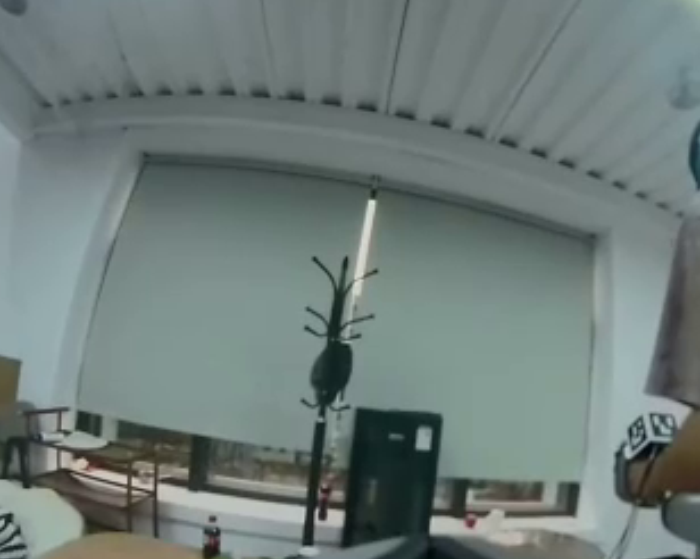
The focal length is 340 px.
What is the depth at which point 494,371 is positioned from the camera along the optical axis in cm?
190.1

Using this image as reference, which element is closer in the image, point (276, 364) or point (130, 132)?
point (276, 364)

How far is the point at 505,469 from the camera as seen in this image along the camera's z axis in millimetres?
1700

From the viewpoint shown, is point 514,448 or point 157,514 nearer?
point 157,514

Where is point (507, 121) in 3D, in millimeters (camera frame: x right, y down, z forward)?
(906, -1000, 1941)

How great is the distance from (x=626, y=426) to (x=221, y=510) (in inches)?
97.56

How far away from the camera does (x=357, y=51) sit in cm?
175.8

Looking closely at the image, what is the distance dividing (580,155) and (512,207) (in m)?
0.581

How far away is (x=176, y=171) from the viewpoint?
229.0cm

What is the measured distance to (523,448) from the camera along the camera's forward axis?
1.741 metres

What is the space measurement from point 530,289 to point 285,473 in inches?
76.94

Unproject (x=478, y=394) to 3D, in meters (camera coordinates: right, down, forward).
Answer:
(0.758, 0.666, 1.853)

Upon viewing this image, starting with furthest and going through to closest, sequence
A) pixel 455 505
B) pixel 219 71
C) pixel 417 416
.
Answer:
pixel 219 71 > pixel 455 505 > pixel 417 416

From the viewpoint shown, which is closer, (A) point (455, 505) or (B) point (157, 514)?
(B) point (157, 514)

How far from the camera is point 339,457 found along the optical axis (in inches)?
68.88

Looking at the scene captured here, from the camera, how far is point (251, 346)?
1930 millimetres

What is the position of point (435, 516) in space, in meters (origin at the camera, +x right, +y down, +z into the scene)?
(0.473, 1.394, 1.659)

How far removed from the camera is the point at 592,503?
5.010ft

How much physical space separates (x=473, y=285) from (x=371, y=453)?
1278 mm

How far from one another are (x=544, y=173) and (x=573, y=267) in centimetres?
69.4

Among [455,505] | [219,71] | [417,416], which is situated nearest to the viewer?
[417,416]

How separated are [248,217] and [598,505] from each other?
113.18 inches

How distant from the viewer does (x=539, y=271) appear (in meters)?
2.133
